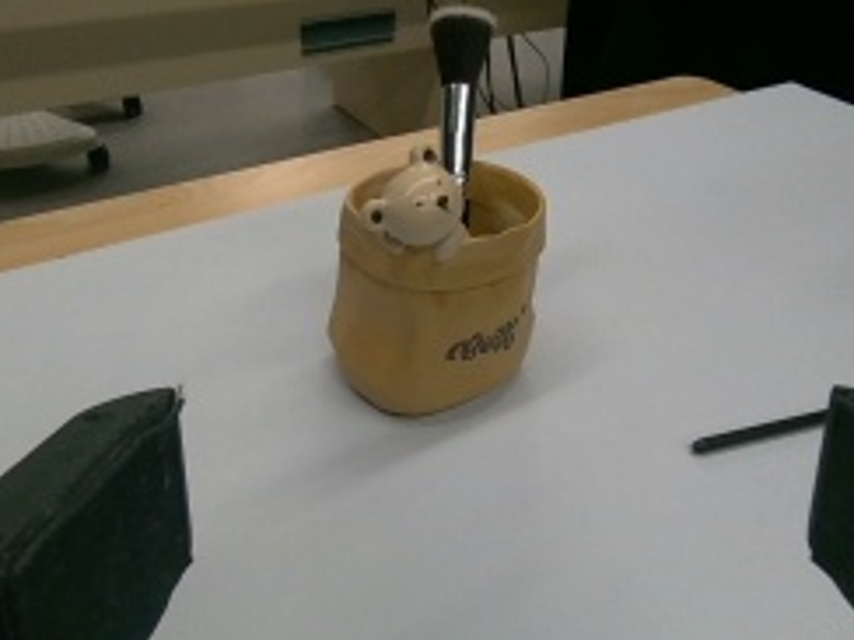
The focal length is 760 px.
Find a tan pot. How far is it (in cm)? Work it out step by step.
Location: (432, 320)
Opposite edges: (341, 278), (529, 297)
Size in the image = √((529 − 341)² + (297 − 278)²) = 189 px
Real size ≈ 7.2 cm
Distance = focal length × real size ÷ size in the image = 760 × 7.2 ÷ 189 = 29.0 cm
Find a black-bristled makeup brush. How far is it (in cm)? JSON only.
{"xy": [463, 22], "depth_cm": 29.6}
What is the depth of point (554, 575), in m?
0.25
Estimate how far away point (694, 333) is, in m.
0.36
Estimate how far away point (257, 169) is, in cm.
52.2
